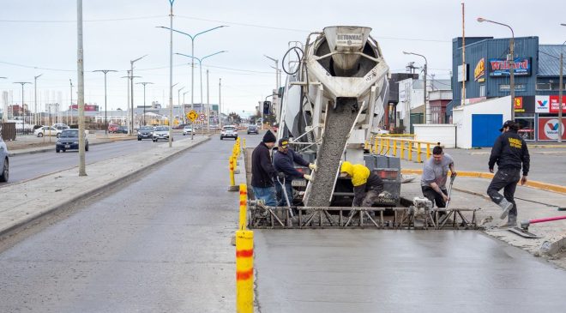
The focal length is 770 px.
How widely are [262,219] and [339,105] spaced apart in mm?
2595

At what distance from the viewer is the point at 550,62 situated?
217 feet

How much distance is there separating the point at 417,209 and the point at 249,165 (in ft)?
56.8

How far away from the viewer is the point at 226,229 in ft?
42.9

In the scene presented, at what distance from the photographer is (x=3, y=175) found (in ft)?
73.9

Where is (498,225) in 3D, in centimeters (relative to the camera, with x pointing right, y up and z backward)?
(374, -120, -1341)

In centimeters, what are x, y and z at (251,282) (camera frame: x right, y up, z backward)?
(-23, -92, -564)

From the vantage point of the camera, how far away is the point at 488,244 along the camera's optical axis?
11.5 meters

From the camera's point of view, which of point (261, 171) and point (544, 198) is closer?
point (261, 171)

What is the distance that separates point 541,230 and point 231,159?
9.80 m

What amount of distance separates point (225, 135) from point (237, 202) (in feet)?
193

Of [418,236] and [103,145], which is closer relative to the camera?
[418,236]

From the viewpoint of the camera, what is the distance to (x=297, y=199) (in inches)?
583

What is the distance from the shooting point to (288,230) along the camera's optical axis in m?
12.9

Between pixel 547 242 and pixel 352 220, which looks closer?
pixel 547 242

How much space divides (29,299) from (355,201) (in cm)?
719

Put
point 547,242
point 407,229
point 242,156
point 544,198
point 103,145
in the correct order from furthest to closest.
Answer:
1. point 103,145
2. point 242,156
3. point 544,198
4. point 407,229
5. point 547,242

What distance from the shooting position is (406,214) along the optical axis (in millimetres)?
13297

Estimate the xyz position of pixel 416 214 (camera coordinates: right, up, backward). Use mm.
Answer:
(2268, -992, -13156)

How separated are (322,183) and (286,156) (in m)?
0.82

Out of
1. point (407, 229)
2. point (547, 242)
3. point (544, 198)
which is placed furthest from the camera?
point (544, 198)

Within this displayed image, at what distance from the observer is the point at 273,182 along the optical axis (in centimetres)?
1419

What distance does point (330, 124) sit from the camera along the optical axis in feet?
46.7
